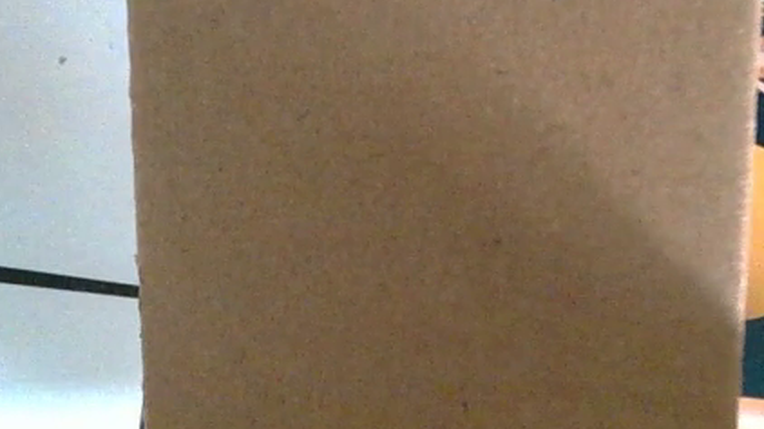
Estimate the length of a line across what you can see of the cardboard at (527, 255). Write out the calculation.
Real size ≈ 5.1 cm
Edge pixels: (140, 255), (741, 255)
Size in the image = 741 - 140 = 601 px
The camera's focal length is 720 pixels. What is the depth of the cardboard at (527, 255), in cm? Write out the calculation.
Distance from the camera = focal length · real size / size in the image = 720 · 5.1 / 601 = 6.1 cm
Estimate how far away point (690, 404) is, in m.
0.060
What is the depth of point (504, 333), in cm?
6.1
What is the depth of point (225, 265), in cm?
6.1
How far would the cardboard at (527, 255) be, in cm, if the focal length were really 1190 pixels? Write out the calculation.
Distance from the camera = focal length · real size / size in the image = 1190 · 5.1 / 601 = 10.1 cm
